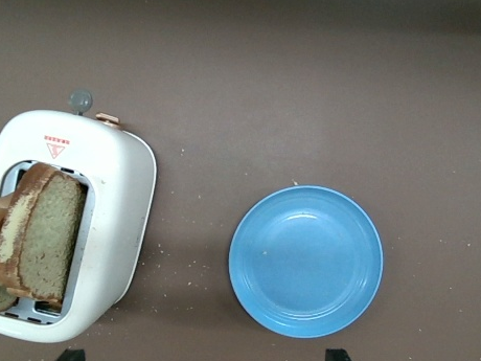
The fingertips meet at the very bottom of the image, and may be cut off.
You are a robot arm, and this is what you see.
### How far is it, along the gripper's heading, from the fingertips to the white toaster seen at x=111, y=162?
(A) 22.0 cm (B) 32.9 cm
A

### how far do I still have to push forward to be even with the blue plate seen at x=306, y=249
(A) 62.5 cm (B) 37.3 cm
B

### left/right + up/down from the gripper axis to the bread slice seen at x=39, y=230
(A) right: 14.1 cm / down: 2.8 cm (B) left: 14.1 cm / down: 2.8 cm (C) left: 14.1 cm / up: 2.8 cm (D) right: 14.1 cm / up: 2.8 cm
C

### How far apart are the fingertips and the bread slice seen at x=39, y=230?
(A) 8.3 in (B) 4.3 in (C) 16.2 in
A

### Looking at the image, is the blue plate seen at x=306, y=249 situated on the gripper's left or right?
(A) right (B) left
A

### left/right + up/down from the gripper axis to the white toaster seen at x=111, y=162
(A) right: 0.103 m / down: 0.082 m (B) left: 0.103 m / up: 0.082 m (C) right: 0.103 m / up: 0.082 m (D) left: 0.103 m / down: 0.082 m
B

